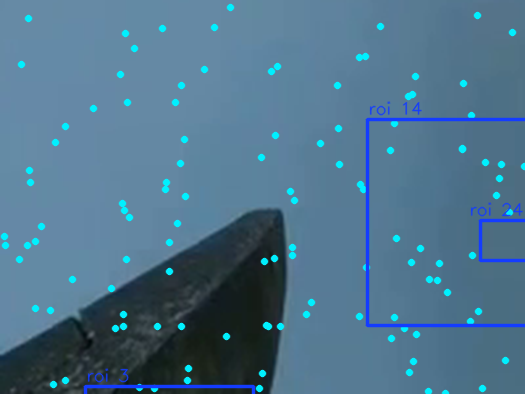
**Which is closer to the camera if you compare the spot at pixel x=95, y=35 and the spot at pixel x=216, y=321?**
spot at pixel x=216, y=321

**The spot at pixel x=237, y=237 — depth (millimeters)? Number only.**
99

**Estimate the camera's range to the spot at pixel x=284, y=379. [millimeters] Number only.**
315

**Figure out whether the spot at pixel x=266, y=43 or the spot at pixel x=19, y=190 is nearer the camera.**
spot at pixel x=19, y=190

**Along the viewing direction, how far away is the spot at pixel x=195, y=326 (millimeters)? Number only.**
79

